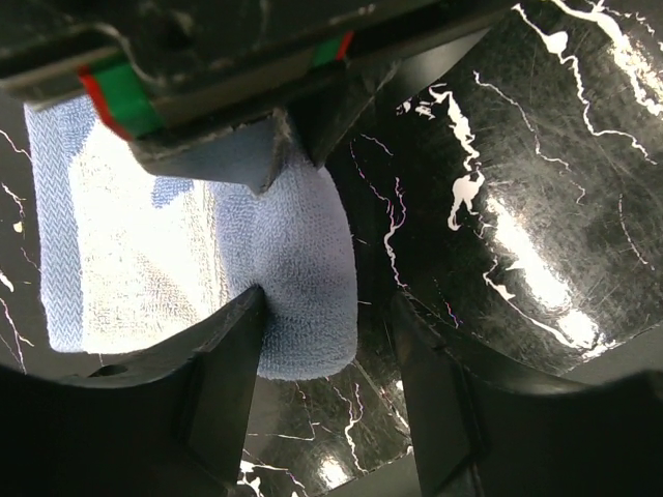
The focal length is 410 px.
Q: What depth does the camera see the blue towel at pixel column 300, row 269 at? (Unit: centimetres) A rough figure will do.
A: 14 centimetres
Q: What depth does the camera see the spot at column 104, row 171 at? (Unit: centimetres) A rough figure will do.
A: 17 centimetres
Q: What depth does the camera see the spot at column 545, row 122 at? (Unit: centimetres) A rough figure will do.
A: 14 centimetres
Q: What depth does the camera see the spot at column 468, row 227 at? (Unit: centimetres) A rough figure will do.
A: 15 centimetres
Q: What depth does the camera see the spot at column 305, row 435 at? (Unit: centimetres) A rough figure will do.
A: 18 centimetres
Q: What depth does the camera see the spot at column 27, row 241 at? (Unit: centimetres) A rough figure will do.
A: 21 centimetres
